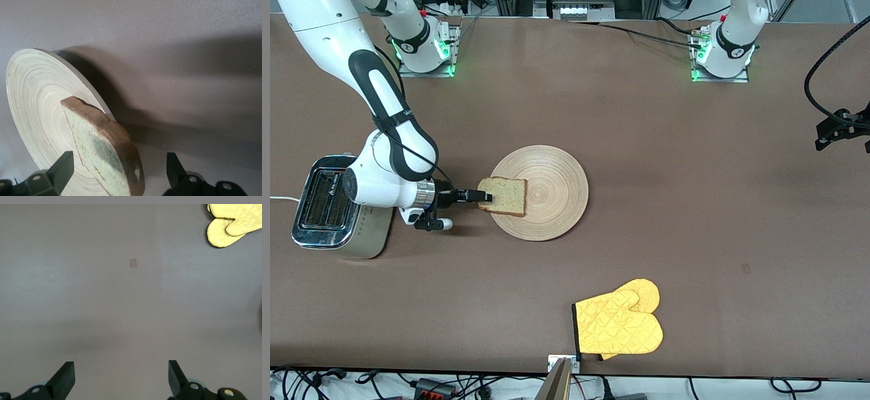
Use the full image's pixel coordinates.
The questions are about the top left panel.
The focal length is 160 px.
Prompt: The spot at <61, 166> is how far from the camera? Use millimeters.
Response: The scene depth at the spot at <61, 166> is 125 mm.

Prompt: Need depth of the plate seen at <33, 94> from the camera. Use millimeters.
Response: The plate seen at <33, 94> sits 294 mm from the camera.

Prompt: Camera-to-spot at <23, 57> range? Use millimeters.
Response: From the lens, the spot at <23, 57> is about 230 mm away.

Prompt: In terms of distance to the camera, which is greater: the bread seen at <107, 149> or the spot at <191, 159>?
Response: Given the bread seen at <107, 149> and the spot at <191, 159>, the farther one from the lens is the spot at <191, 159>.

Prompt: Camera distance of the spot at <142, 88>? Use millimeters.
Response: The spot at <142, 88> has a depth from the camera of 184 mm.

